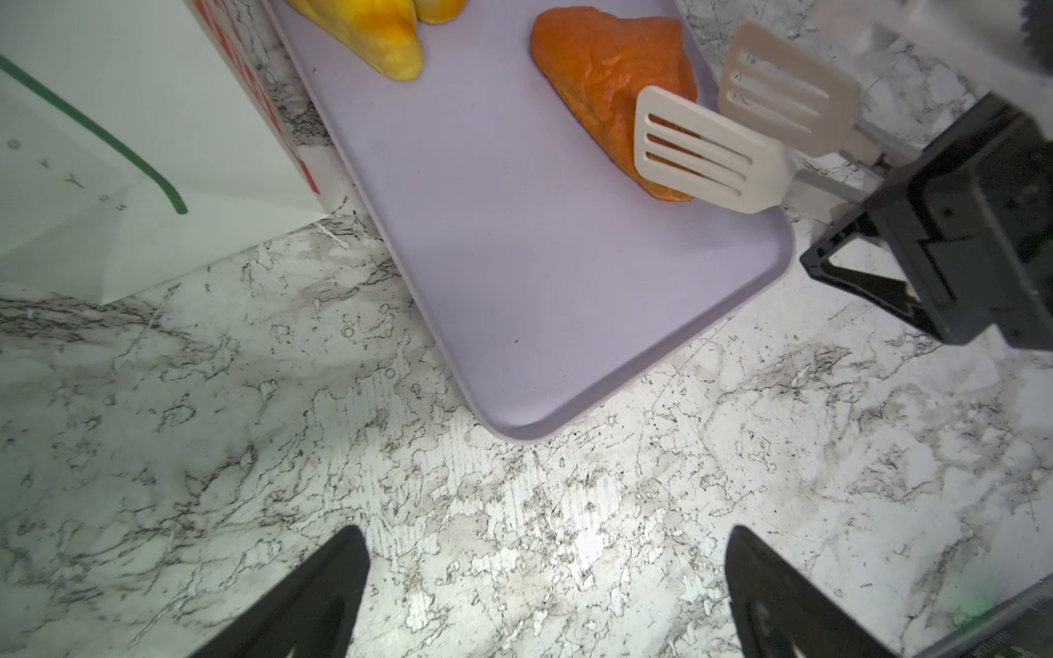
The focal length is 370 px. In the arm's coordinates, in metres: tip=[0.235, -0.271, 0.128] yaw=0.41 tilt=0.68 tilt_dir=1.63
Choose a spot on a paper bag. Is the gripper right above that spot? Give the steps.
Paper bag: pixel (143, 143)
Spot straight below the gripper: (480, 468)
Error right in the picture ~ -0.126 m
Error up in the picture ~ 0.116 m
Picture right, in the arm's axes = (cos(yaw), sin(yaw)) = (cos(0.41), sin(0.41)) = (0.917, 0.399)
Picture up, in the arm's axes = (-sin(yaw), cos(yaw)) = (-0.399, 0.917)
Move = error right * picture right + error up * picture up = -0.126 * (0.917, 0.399) + 0.116 * (-0.399, 0.917) = (-0.162, 0.056) m
Goal = tip + move = (0.235, -0.271) + (-0.162, 0.056) = (0.073, -0.215) m
Distance to move = sqrt((-0.162)**2 + 0.056**2) = 0.171 m
Lined up (within 0.02 m)? 0.171 >= 0.02, so no
